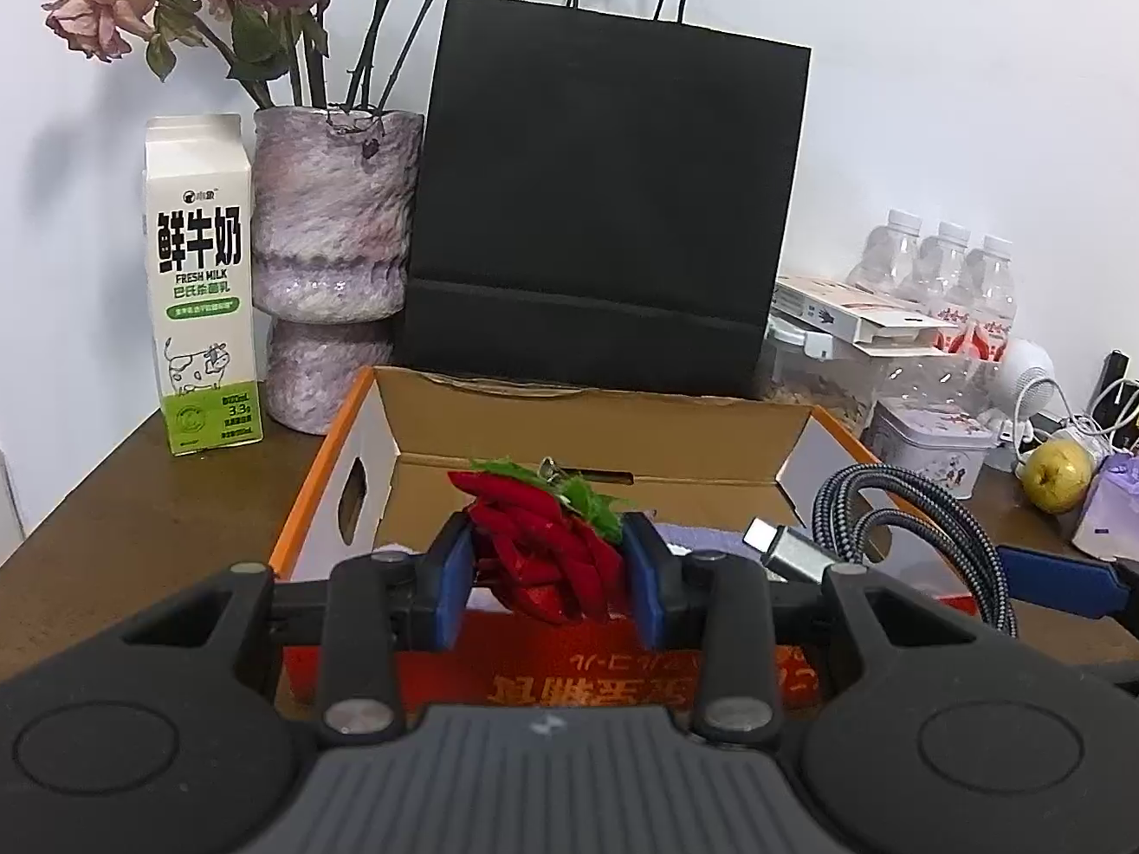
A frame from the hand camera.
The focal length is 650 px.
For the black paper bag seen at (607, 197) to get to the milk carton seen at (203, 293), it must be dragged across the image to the left.
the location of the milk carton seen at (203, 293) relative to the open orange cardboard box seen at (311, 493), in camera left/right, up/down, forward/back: 12 cm to the left, 11 cm up and 11 cm forward
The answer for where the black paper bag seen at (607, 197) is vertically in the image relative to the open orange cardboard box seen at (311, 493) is up.
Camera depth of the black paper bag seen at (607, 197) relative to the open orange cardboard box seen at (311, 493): farther.
